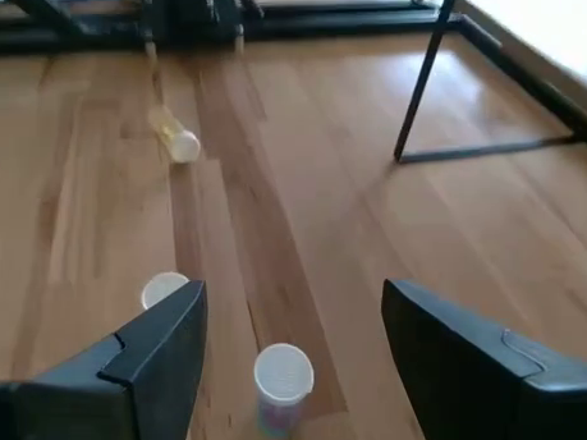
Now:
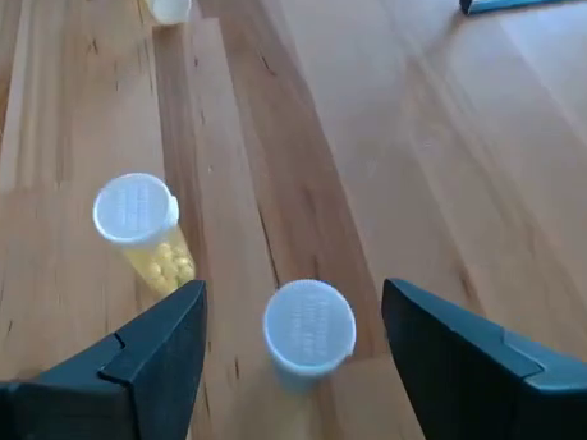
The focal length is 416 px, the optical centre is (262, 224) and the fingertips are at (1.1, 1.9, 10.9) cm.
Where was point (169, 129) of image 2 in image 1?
[180, 240]
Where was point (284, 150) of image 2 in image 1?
[266, 258]
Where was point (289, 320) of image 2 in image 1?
[272, 367]
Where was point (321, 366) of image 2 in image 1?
[293, 397]
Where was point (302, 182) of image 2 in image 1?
[279, 283]
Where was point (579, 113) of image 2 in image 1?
[480, 238]
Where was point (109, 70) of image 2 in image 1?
[135, 196]
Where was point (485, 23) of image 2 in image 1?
[412, 170]
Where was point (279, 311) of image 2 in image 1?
[265, 361]
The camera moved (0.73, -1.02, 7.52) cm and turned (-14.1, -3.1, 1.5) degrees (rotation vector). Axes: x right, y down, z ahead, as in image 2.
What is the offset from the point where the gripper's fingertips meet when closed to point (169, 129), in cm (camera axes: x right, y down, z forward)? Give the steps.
Match in image 1: (180, 240)
Lens distortion: small
Without the rotation = (180, 240) rotated by (14.1, 3.1, -1.5) degrees = (201, 139)
Shift in x = 201 - 169 = 32 px
Pixels from centre = 201 - 262 = -61 px
Depth = (focal length * move right - pixels from centre * move ahead) / shift = (416 * 0.73 - (-61) * 7.52) / 32 = (303.68 - (-458.72)) / 32 = 762.4 / 32 = 23.8 cm
Right of the camera = (x - centre x) * depth / focal length = (169 - 262) * 23.8 / 416 = -5.3 cm
Down from the camera = (y - centre y) * depth / focal length = (129 - 224) * 23.8 / 416 = -5.4 cm
Offset = (right, down, depth) - fingertips = (-5.3, -5.4, 23.8) - (1.1, 1.9, 10.9) = (-6.4, -7.3, 12.9) cm
Between the fingers? no
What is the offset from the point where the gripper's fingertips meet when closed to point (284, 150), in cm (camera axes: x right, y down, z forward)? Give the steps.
Match in image 1: (266, 258)
Lens distortion: small
Without the rotation = (266, 258) rotated by (14.1, 3.1, -1.5) degrees = (288, 154)
Shift in x = 288 - 284 = 4 px, too small to triangulate
Estimated depth ~ 22.4 cm
Right of the camera = (x - centre x) * depth / focal length = (284 - 262) * 22.4 / 416 = 1.2 cm
Down from the camera = (y - centre y) * depth / focal length = (150 - 224) * 22.4 / 416 = -4.0 cm
Offset = (right, down, depth) - fingertips = (1.2, -4.0, 22.4) - (1.1, 1.9, 10.9) = (0.1, -5.9, 11.5) cm
Between the fingers? no
